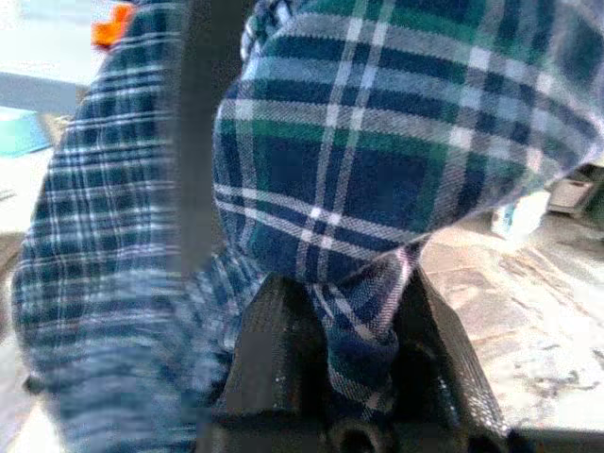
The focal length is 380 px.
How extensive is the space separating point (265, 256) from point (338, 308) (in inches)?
0.59

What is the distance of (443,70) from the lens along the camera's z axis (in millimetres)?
59

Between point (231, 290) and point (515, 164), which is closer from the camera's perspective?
point (515, 164)

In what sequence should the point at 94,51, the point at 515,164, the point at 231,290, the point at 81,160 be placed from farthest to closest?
the point at 94,51 > the point at 81,160 > the point at 231,290 > the point at 515,164

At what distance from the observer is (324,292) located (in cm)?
6.3

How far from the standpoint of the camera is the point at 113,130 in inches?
6.67

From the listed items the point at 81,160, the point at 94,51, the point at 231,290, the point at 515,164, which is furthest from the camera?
the point at 94,51

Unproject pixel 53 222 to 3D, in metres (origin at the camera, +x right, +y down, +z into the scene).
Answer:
(-0.128, 0.001, 0.194)

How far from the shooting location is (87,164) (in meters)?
0.18

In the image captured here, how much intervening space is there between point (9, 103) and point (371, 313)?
0.51 m

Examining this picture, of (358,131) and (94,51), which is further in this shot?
(94,51)

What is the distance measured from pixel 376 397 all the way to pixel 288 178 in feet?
0.12

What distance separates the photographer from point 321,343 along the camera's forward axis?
62 mm

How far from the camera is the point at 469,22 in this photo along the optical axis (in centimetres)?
5.8

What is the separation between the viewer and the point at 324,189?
6.1 cm

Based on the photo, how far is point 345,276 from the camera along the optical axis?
0.06m

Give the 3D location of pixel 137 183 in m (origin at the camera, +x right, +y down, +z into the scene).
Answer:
(-0.074, -0.016, 0.168)

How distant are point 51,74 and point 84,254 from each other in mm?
359

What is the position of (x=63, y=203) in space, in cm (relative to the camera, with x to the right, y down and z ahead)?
(-11.9, -0.9, 18.8)

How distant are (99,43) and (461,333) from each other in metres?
0.64

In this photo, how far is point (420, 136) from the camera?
0.191 ft

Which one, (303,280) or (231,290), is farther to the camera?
(231,290)
